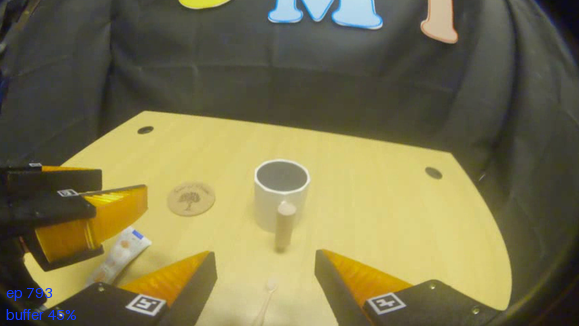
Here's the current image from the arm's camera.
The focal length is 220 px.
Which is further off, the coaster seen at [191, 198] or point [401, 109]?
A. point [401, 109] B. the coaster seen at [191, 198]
A.
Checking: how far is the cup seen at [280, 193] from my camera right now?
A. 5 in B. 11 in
B.
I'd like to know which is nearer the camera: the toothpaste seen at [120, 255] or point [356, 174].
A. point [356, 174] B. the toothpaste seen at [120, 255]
B.
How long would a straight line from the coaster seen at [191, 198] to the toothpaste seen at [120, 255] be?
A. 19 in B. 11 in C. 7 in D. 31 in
C.
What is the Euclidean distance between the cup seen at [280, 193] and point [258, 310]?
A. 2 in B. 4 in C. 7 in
C.
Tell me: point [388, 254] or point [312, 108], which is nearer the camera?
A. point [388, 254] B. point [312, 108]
A.
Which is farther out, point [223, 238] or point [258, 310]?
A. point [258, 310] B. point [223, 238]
B.
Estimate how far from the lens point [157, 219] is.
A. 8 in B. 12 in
B.
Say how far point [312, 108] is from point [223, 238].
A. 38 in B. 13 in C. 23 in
C.
